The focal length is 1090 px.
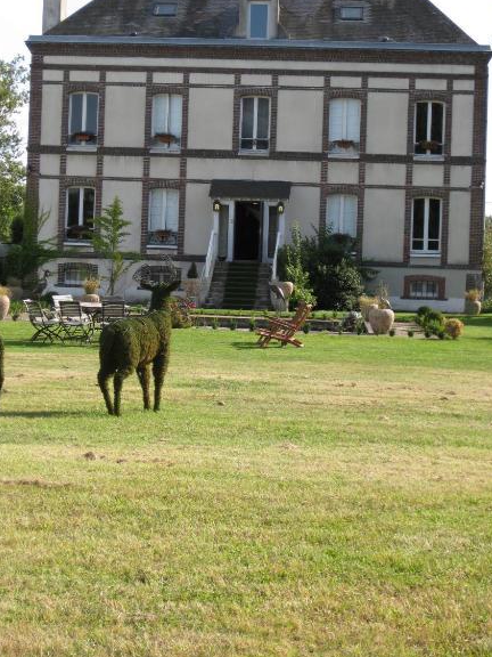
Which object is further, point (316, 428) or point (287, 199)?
point (287, 199)

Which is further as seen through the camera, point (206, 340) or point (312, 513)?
point (206, 340)

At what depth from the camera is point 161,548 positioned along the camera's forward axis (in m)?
5.97

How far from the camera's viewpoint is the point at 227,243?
3581 cm

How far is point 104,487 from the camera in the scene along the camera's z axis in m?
7.46

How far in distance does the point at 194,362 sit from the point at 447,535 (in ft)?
37.5

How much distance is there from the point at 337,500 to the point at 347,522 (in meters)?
0.62

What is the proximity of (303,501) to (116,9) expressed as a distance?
32.2m

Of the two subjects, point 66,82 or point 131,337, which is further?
point 66,82

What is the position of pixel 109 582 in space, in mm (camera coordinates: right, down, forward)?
(-672, 1251, 5363)

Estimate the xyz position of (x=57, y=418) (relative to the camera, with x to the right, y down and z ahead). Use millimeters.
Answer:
(-1938, 919, 11138)

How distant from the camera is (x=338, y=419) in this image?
11.6 metres

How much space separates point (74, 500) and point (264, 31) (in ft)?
101

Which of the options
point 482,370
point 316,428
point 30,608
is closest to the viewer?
point 30,608

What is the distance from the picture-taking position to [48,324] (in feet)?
68.9

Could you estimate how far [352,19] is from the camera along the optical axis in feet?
119

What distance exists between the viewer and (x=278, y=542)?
618 cm

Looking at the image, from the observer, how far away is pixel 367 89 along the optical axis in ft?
116

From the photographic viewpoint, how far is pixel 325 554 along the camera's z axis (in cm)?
593

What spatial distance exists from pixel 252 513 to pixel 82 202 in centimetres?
3023

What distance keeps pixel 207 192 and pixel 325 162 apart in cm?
396

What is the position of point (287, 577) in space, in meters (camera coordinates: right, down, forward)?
(0.21, 1.26, 5.52)

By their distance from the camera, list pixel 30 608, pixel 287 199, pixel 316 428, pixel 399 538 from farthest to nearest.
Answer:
pixel 287 199, pixel 316 428, pixel 399 538, pixel 30 608
